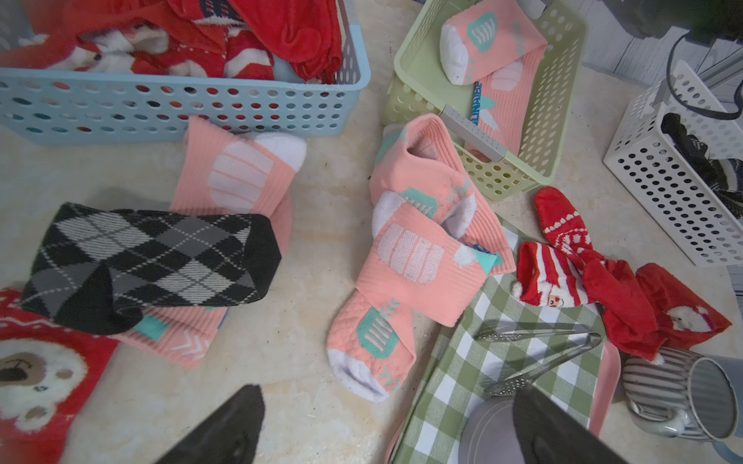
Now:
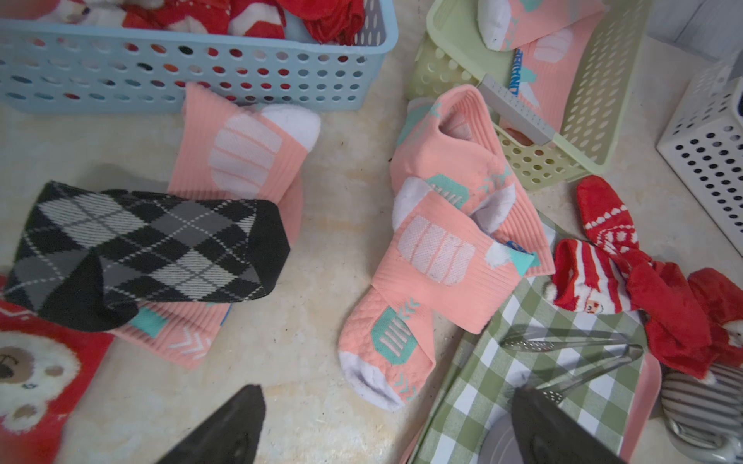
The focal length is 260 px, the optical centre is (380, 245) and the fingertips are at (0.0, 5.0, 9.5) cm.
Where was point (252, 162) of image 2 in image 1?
[247, 182]
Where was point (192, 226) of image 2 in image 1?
[193, 238]
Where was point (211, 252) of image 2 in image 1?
[210, 261]
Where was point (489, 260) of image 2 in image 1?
[457, 260]
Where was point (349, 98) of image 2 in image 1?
[331, 125]
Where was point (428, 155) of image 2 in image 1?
[400, 172]
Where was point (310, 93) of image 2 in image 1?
[297, 122]
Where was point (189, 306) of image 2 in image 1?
[189, 311]
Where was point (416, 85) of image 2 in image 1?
[390, 113]
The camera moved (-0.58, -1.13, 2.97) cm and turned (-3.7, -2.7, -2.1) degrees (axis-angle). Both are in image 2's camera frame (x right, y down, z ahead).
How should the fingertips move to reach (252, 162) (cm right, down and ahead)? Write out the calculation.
Same point in image 1: (247, 182)
Lens distortion: small, but non-square pixels can throw off triangulation
Depth by eye: about 19.5 cm
Right of the camera: about -9.6 cm
Down from the camera: about -5.9 cm
Offset = (right, down, depth) - fingertips = (-9.6, -5.9, 19.5) - (0.0, 5.0, 9.5) = (-9.6, -10.9, 10.0) cm
Between the fingers? no
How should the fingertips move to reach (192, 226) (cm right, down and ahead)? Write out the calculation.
Same point in image 1: (193, 238)
Lens distortion: small
With the camera's turn undone = (193, 238) rotated by (3.7, 2.7, 2.1) degrees = (211, 215)
Disparity in x = 211 - 192 = 19 px
Pixels from centre = 211 - 380 = -169 px
Depth = (focal length * move right - pixels from centre * move ahead) / disparity = (260 * (-0.58) - (-169) * 2.97) / 19 = (-150.8 - (-501.93)) / 19 = 351.13 / 19 = 18.5 cm
Right of the camera = (x - centre x) * depth / focal length = (192 - 380) * 18.5 / 260 = -13.4 cm
Down from the camera = (y - centre y) * depth / focal length = (226 - 245) * 18.5 / 260 = -1.4 cm
Offset = (right, down, depth) - fingertips = (-13.4, -1.4, 18.5) - (0.0, 5.0, 9.5) = (-13.4, -6.4, 9.0) cm
Between the fingers? no
